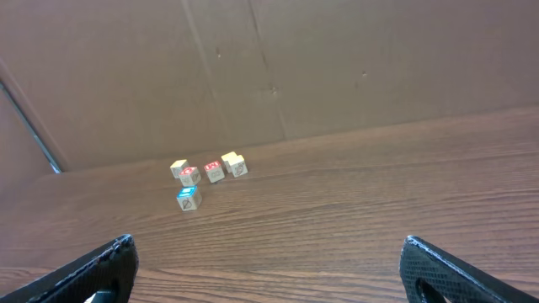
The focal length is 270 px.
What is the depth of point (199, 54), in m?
0.612
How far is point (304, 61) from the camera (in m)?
0.564
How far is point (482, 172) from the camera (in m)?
0.373
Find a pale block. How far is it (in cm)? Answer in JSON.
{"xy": [212, 167], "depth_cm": 54.7}
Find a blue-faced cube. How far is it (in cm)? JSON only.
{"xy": [189, 197], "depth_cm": 47.3}
